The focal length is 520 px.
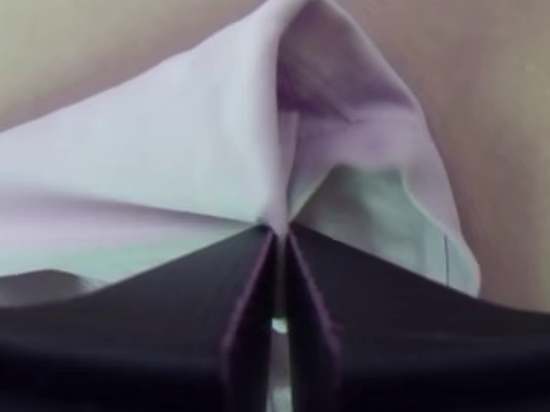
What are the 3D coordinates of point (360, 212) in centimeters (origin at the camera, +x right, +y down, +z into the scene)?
(2.4, 0.2, 14.8)

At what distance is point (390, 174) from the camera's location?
14.0 centimetres

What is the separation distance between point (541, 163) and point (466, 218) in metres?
0.030

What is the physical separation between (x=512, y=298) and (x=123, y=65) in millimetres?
166

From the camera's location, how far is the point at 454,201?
158 mm

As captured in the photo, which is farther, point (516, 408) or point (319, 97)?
point (319, 97)

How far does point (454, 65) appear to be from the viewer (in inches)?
6.02

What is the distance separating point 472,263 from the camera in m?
0.152

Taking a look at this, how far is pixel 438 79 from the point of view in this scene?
0.155 metres

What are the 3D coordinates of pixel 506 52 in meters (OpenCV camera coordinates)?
(0.073, -0.046, 0.147)

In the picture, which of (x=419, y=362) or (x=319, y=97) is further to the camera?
(x=319, y=97)

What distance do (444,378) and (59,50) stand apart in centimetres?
20.9

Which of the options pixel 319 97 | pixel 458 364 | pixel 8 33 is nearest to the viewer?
pixel 458 364

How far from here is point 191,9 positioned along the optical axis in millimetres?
179

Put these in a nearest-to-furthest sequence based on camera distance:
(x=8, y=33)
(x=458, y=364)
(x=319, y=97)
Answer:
(x=458, y=364) → (x=319, y=97) → (x=8, y=33)

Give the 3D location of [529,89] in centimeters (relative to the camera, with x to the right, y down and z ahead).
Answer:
(8.0, -3.4, 14.6)

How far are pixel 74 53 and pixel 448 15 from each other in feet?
0.486

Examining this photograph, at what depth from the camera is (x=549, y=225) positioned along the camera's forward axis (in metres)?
0.151

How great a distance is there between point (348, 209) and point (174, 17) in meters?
0.098

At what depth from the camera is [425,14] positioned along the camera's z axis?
0.153 metres

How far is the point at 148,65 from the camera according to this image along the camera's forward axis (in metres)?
0.188

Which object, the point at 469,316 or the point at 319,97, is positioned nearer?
the point at 469,316
